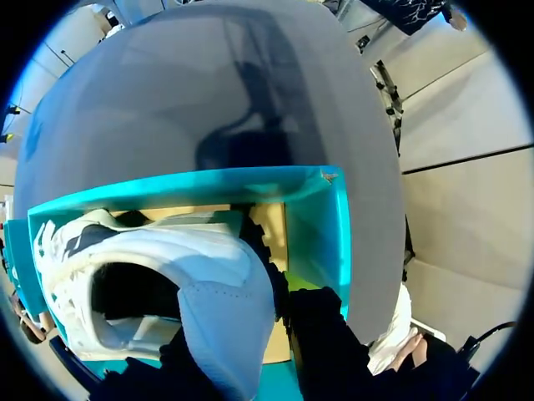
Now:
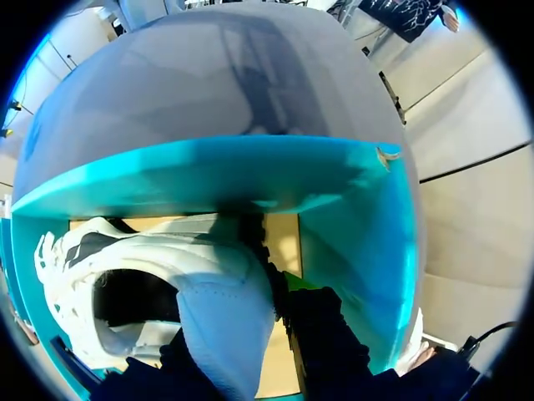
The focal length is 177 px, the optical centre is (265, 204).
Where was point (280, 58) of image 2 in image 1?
[279, 54]
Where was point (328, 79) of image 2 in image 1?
[322, 77]
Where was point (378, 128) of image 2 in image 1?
[366, 124]
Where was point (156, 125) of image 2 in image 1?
[164, 118]
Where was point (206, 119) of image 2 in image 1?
[210, 114]
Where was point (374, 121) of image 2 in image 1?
[362, 117]
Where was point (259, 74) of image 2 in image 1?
[259, 69]
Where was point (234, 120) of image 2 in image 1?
[235, 115]
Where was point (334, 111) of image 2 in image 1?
[324, 108]
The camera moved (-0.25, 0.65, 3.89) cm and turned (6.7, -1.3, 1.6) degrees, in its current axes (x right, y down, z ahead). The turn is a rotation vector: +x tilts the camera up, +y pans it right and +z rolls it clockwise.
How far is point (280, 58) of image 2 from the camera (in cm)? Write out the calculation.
In image 1: (279, 54)
Lens distortion: too large to triangulate
Depth by eye ≈ 22.2 cm
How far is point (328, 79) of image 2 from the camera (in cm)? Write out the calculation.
In image 1: (322, 77)
Lens distortion: too large to triangulate
Depth by eye ≈ 22.3 cm
